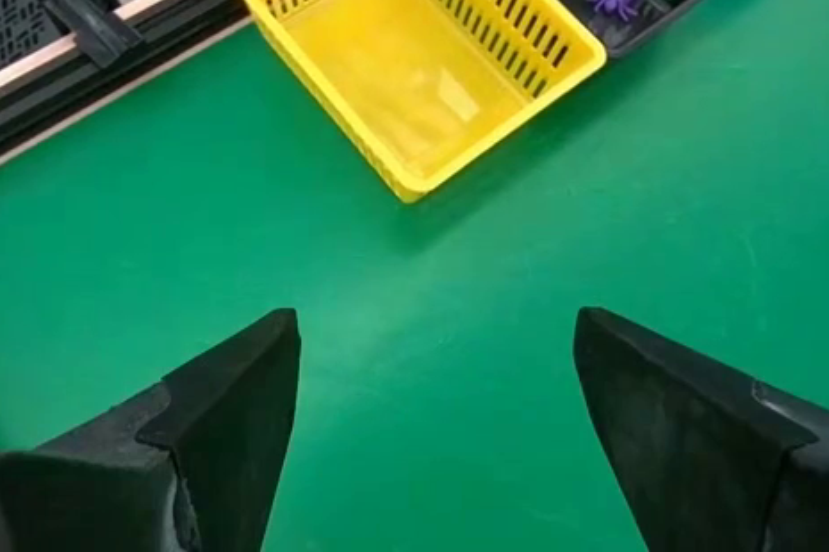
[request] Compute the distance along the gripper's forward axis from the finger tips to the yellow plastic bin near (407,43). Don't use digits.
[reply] Nine inches
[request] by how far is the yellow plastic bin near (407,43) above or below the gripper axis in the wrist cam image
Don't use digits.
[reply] Two inches up
